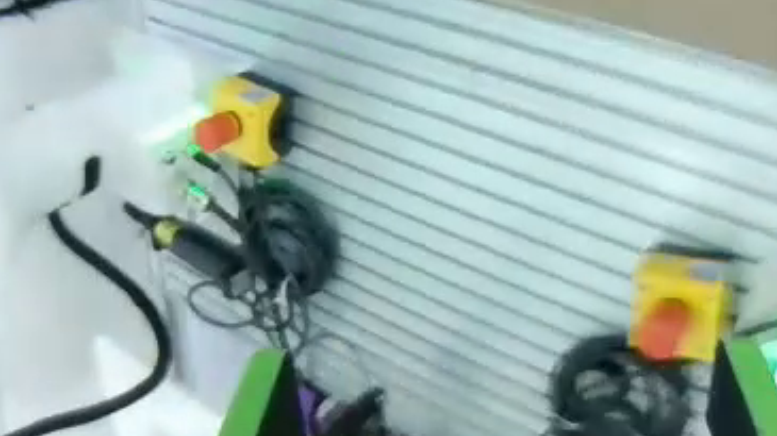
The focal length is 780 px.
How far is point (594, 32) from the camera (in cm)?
62.0
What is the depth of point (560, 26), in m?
0.63
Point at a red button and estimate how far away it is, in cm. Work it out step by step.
Position in the image: (660, 334)
Opposite edges: (655, 361), (672, 299)
Apparent span = √((672 - 655)² + (361 - 299)²) = 64 px
Physical span ≈ 5.1 cm
Depth = focal length × physical span / apparent span = 780 × 5.1 / 64 = 62.2 cm
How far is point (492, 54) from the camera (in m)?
0.68
